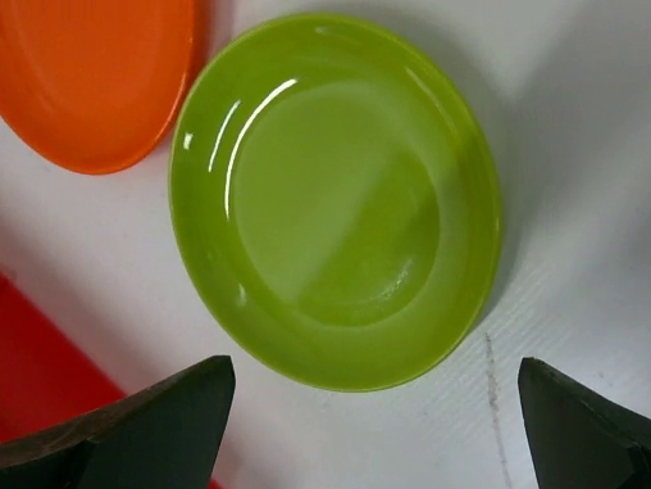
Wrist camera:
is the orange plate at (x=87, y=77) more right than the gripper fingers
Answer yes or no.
no
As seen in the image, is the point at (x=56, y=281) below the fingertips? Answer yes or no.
no
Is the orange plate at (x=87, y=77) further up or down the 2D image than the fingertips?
up
